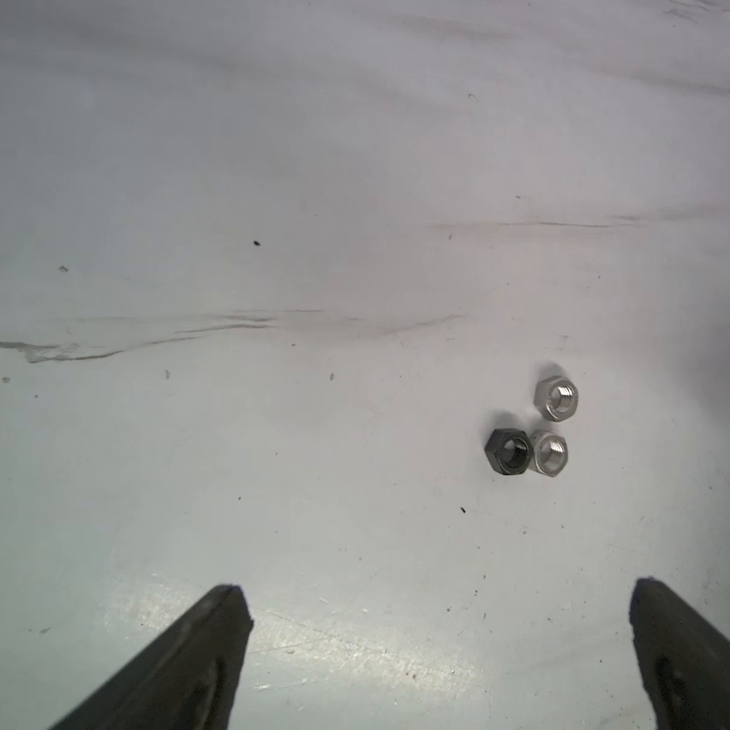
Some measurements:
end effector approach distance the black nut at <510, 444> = 132 millimeters
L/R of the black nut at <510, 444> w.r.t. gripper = right
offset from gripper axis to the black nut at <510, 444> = 52 millimeters to the right; 59 millimeters down
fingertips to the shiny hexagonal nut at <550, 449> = 174 millimeters
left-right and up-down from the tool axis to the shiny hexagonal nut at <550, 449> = 79 millimeters to the right; 68 millimeters down
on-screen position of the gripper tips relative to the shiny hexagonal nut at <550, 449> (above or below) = below
